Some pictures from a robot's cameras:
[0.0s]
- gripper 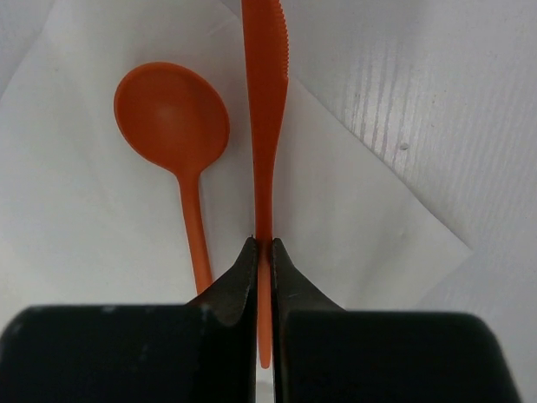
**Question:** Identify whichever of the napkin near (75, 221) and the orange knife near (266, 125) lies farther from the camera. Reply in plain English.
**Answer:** the napkin

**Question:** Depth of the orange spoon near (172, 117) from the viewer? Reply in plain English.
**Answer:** Close to 12.8 centimeters.

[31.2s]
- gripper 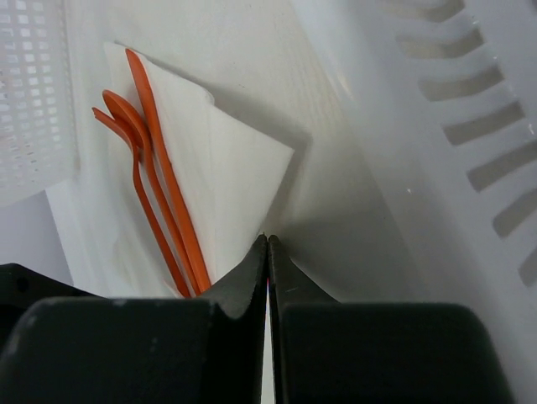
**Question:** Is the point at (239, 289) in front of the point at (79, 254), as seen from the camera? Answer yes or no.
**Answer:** Yes

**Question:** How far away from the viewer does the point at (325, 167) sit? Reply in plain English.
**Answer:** I'd say 12.1 centimeters.

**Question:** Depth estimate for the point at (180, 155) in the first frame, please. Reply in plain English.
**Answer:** Depth: 13.6 centimeters.

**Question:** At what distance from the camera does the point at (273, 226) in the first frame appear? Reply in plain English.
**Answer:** Looks like 16.0 centimeters.

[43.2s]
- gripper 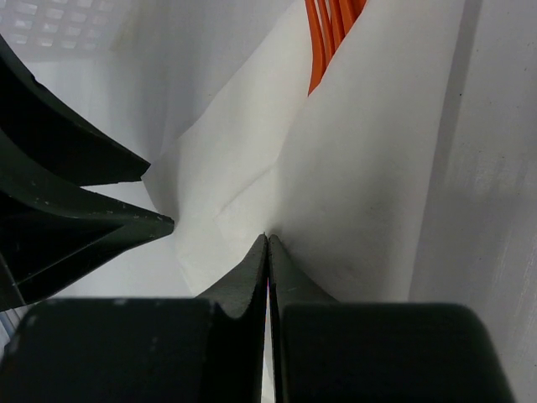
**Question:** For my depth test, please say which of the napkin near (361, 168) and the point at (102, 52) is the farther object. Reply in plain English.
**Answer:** The farther one is the point at (102, 52).

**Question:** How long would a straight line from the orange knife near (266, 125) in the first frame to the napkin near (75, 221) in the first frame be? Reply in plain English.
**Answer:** The distance is about 10.5 centimeters.

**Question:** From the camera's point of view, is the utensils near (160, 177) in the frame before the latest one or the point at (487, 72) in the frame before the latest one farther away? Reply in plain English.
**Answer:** The utensils near (160, 177) in the frame before the latest one sits farther back.

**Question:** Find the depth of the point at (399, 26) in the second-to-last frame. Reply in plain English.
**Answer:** 8.8 centimeters.

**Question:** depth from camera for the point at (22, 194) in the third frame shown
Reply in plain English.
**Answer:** It's about 11.0 centimeters away.

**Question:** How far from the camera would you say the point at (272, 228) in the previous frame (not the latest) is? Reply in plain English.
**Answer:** I'd estimate 15.1 centimeters.

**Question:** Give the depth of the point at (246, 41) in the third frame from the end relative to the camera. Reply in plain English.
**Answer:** Its depth is about 11.7 centimeters.

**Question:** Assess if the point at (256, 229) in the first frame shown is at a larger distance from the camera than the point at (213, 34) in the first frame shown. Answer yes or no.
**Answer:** Yes

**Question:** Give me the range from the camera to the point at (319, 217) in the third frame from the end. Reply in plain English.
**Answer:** Around 15.6 centimeters.

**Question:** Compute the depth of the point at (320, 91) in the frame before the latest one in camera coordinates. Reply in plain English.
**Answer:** Somewhere near 11.5 centimeters.

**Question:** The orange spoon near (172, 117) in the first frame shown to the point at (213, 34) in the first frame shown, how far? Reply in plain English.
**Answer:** I get 3.4 centimeters.

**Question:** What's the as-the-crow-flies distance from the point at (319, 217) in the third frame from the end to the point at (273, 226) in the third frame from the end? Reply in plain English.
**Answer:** Straight line: 2.2 centimeters.

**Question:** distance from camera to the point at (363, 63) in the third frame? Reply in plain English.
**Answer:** 11.6 centimeters or so.

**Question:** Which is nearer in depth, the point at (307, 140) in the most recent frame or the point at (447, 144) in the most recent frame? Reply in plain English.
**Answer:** The point at (447, 144) in the most recent frame is closer.

